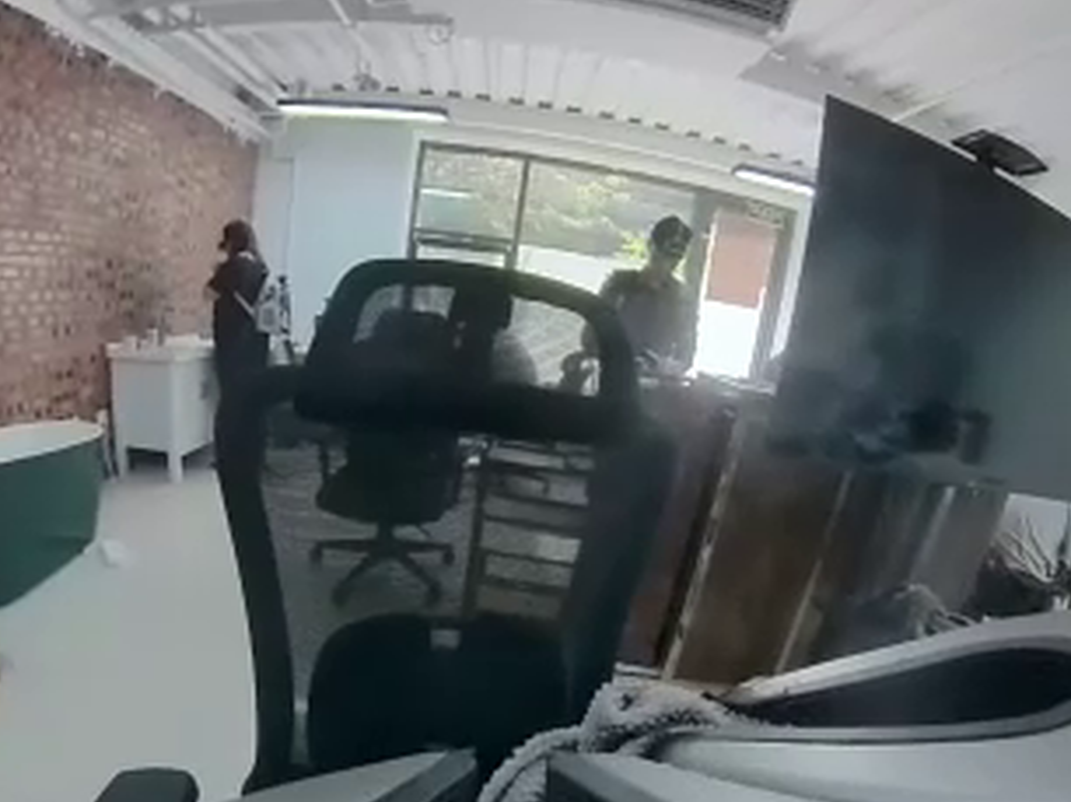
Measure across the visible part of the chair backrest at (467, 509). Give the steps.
True size: about 47.4 cm
Opposite edges: (231, 534), (663, 490)
Size in pixels = sqrt((663 - 231)^2 + (534 - 490)^2) = 434 px
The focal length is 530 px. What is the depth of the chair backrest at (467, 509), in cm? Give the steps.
Depth = focal length * true size / size in pixels = 530 * 47.4 / 434 = 57.9 cm
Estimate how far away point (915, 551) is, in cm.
125.2
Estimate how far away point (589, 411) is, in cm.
52.6
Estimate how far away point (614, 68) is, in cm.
284.4
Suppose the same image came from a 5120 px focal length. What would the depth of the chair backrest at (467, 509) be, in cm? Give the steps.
Depth = focal length * true size / size in pixels = 5120 * 47.4 / 434 = 559.2 cm
